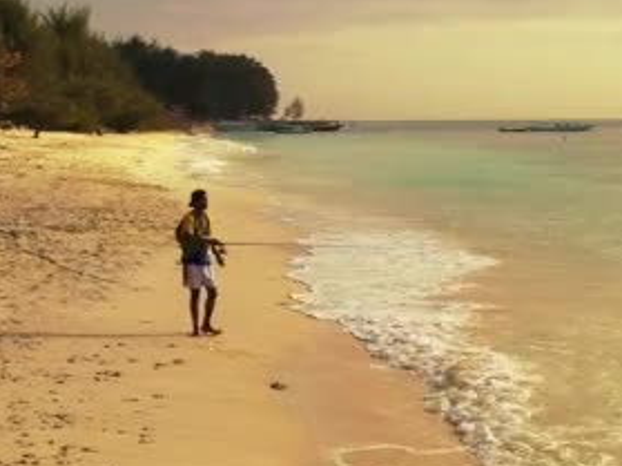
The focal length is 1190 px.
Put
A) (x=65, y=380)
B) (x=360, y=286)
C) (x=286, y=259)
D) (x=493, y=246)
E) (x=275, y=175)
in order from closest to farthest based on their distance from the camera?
(x=65, y=380)
(x=360, y=286)
(x=286, y=259)
(x=493, y=246)
(x=275, y=175)

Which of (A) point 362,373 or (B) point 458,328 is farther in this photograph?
(B) point 458,328

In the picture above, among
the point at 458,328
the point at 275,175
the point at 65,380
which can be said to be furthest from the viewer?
the point at 275,175

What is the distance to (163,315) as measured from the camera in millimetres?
14062

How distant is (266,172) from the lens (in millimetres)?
59958

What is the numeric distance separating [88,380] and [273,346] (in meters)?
3.12

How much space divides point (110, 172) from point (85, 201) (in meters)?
13.5

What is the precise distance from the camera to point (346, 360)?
12.4 meters

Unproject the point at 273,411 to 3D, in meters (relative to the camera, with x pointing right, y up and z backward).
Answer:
(-0.32, -1.50, -10.00)

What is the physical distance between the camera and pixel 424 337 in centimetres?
1375

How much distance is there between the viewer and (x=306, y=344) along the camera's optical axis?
13161 millimetres

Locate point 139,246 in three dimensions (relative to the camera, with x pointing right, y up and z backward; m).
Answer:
(-2.93, -0.24, -20.77)

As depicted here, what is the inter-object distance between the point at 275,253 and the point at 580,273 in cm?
572

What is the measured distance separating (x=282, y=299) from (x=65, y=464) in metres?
9.04

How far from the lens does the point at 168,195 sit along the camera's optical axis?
34.1 metres

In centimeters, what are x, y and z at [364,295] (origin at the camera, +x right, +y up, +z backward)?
(78, -91, -1732)

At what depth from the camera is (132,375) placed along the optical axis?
10.6 m

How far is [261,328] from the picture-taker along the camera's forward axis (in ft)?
46.0

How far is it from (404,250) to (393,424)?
14306mm

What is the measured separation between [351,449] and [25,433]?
7.82 ft

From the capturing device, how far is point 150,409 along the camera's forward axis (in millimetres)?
9436

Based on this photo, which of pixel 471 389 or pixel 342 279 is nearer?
pixel 471 389
